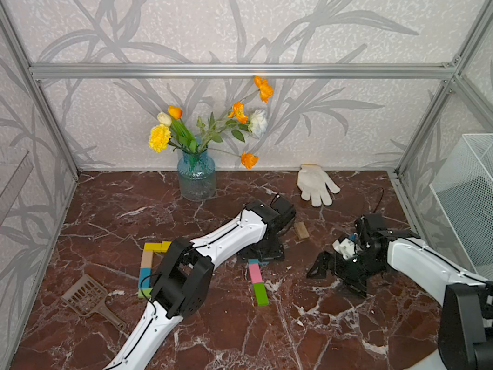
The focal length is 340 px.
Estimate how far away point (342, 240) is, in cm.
87.7
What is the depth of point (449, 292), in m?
0.47
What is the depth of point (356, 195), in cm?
117.0
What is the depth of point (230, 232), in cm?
68.2
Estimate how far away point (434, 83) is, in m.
1.02
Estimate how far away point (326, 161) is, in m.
1.25
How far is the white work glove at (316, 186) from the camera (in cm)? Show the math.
Edges: (300, 169), (331, 204)
Real size ~ 16.9 cm
Size in pixels = sqrt((331 - 300)**2 + (204 - 169)**2) = 47 px
Distance from the camera = focal length * real size / size in pixels = 340 * 16.9 / 47 = 122.3 cm
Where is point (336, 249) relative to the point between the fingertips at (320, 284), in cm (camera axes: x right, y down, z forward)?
4.0, -9.2, -0.1
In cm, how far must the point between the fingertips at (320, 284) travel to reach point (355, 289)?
10.1
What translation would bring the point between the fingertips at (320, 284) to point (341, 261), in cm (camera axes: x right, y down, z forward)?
3.1, -7.3, -6.8
